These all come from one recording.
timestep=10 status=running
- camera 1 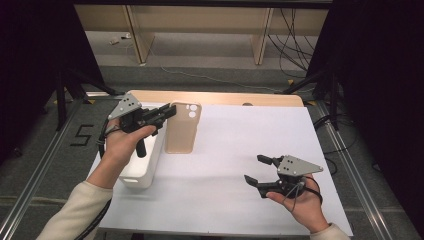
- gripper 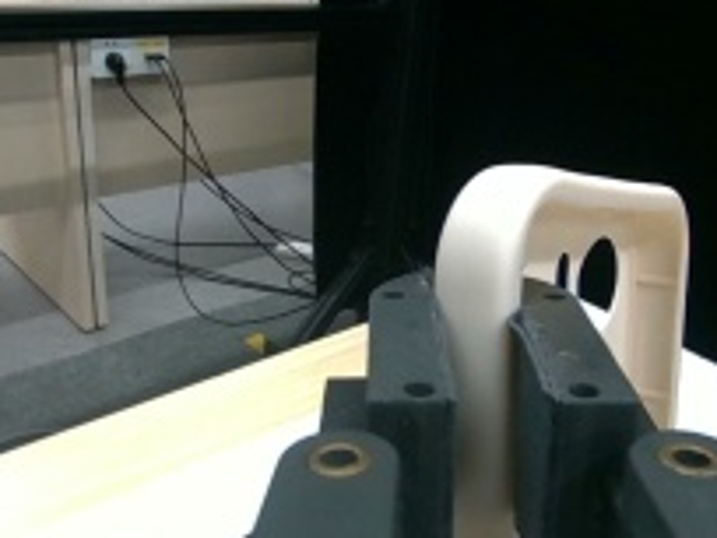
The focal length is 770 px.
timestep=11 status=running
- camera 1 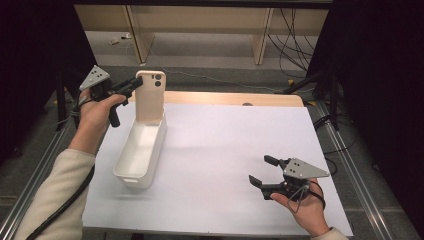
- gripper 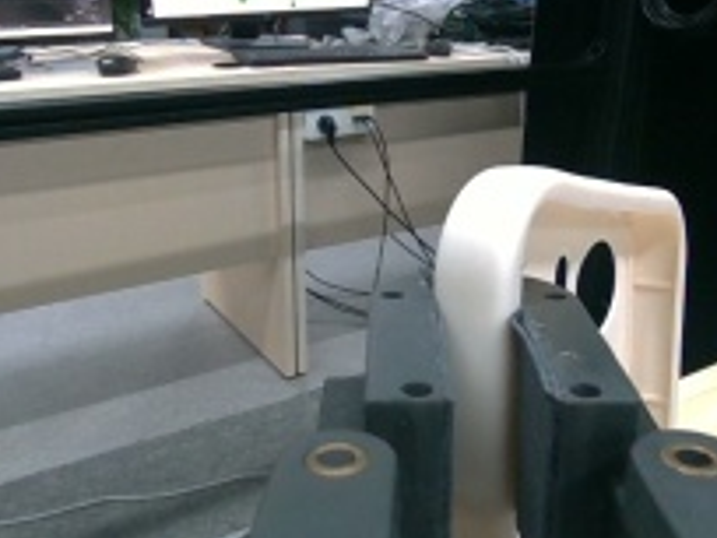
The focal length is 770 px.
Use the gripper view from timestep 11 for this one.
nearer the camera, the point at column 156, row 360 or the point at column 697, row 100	point at column 697, row 100
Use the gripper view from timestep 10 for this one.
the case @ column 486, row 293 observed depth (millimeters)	101
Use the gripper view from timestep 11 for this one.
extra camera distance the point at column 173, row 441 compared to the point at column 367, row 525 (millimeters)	1668
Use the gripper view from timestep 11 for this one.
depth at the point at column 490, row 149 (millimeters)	1948
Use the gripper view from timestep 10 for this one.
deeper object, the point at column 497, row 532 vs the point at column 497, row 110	point at column 497, row 110
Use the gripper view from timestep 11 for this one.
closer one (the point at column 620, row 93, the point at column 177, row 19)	point at column 620, row 93
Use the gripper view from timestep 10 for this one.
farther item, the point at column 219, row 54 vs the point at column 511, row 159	point at column 219, row 54
